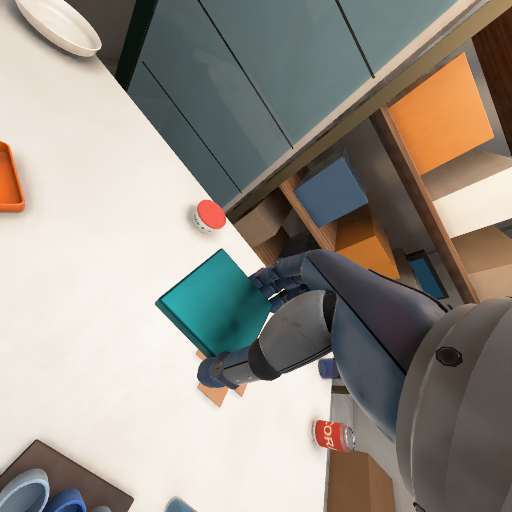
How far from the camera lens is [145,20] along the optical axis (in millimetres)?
919

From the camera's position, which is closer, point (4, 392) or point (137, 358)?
point (4, 392)

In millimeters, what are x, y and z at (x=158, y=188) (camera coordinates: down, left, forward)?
(-203, 293, 585)

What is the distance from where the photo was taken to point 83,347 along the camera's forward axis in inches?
13.49

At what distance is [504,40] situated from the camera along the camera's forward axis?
83.5 cm

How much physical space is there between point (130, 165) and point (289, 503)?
0.994 m

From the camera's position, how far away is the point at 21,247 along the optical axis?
13.21 inches

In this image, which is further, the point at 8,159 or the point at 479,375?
the point at 8,159

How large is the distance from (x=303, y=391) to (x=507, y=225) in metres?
2.062

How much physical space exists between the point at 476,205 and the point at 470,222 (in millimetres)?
80

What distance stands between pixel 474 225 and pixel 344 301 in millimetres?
1279

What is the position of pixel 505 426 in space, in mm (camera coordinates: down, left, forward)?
(24, -35, 27)

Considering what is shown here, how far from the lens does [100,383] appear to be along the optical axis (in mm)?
340

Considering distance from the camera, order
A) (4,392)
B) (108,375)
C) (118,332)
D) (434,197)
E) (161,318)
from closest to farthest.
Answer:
(4,392) < (108,375) < (118,332) < (161,318) < (434,197)

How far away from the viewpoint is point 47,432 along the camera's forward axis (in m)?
0.283

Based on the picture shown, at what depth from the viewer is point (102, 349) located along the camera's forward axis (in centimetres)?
35.9

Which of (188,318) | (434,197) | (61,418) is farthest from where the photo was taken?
(434,197)

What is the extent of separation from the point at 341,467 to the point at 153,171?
2678mm

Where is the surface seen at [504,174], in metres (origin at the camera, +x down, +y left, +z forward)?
(-0.323, -0.984, 0.770)

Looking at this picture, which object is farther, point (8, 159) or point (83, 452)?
point (8, 159)

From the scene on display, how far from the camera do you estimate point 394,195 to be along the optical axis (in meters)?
1.655

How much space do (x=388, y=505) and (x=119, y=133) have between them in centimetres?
306.0

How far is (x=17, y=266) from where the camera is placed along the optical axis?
32.4 centimetres
